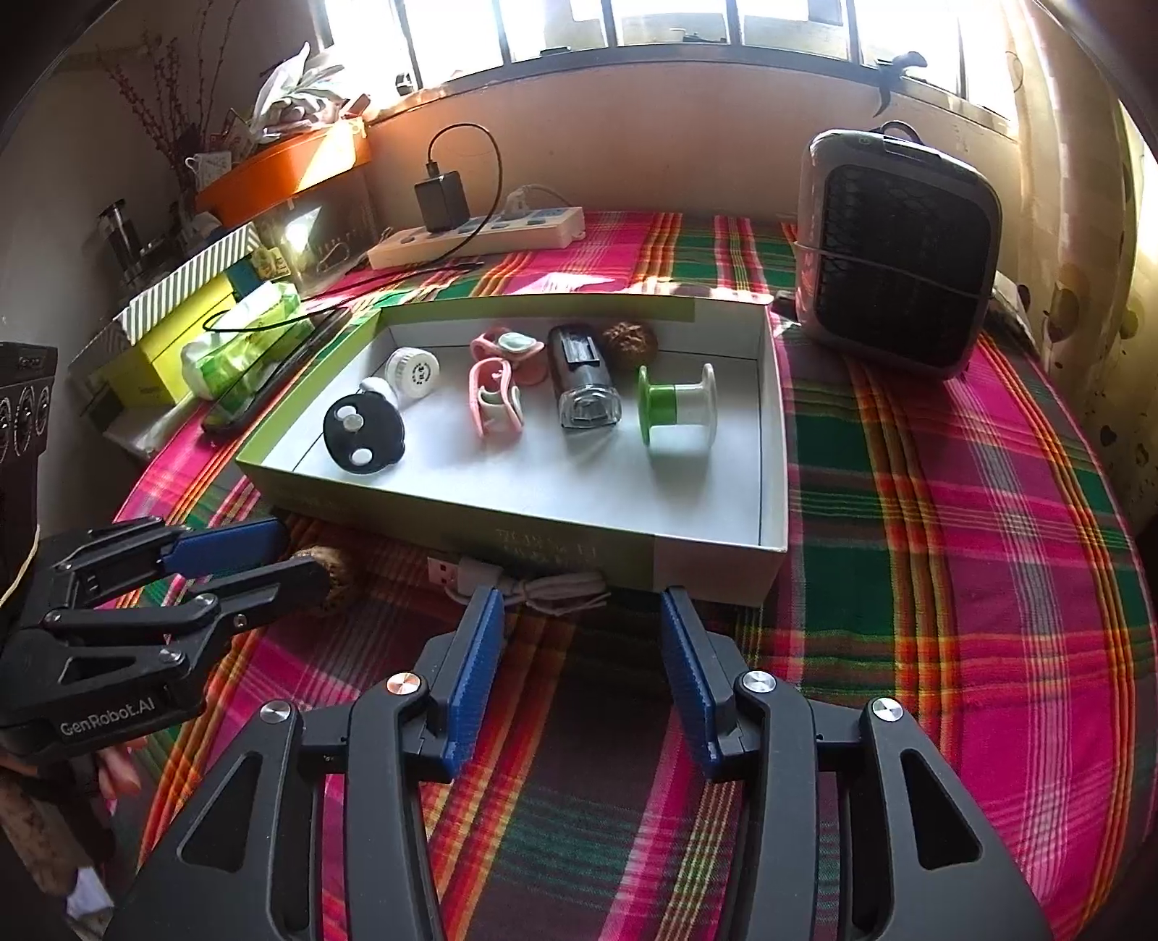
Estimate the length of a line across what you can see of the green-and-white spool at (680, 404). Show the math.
Real size ≈ 3.1 cm
Edge pixels: (637, 406), (716, 403)
Size in pixels = √((716 − 637)² + (406 − 403)²) = 79 px
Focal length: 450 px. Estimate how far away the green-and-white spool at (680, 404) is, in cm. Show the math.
Distance from the camera = focal length × real size ÷ size in pixels = 450 × 3.1 ÷ 79 = 17.7 cm
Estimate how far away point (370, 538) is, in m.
0.178
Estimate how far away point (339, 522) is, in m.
0.180
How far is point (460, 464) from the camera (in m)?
0.199
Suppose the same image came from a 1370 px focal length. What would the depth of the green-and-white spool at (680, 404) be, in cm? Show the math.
Distance from the camera = focal length × real size ÷ size in pixels = 1370 × 3.1 ÷ 79 = 53.8 cm
